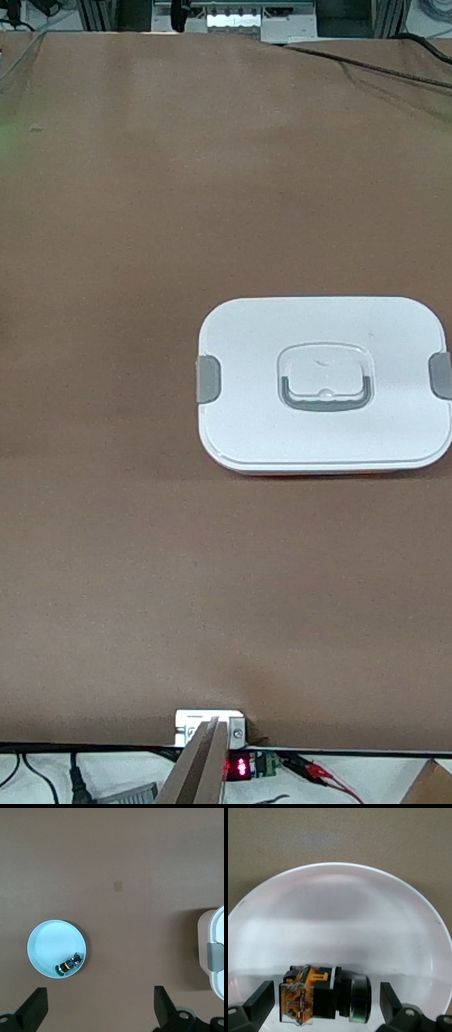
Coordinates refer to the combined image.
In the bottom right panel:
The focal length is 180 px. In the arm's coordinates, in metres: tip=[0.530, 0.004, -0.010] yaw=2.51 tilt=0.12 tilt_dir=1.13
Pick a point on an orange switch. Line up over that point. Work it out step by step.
Orange switch: at (323, 999)
Spot straight below the gripper: (328, 986)
Gap right in the image ≈ -0.003 m
Gap up in the image ≈ 0.013 m, ignoring height (the point only appears below the landing spot because of the viewpoint)
Image right, in the arm's axes = (cos(yaw), sin(yaw)) = (cos(2.51), sin(2.51)) = (-0.807, 0.590)
Image up, in the arm's axes = (-sin(yaw), cos(yaw)) = (-0.590, -0.807)
Move = gap right * image right + gap up * image up = -0.003 * (-0.807, 0.590) + 0.013 * (-0.590, -0.807) = (-0.005, -0.012) m
New position = tip + move = (0.530, 0.004) + (-0.005, -0.012) = (0.525, -0.008) m
Length of the move = sqrt((-0.005)^2 + (-0.012)^2) = 0.013 m
Lined up already (within 0.02 m)? 0.013 < 0.02, so yes
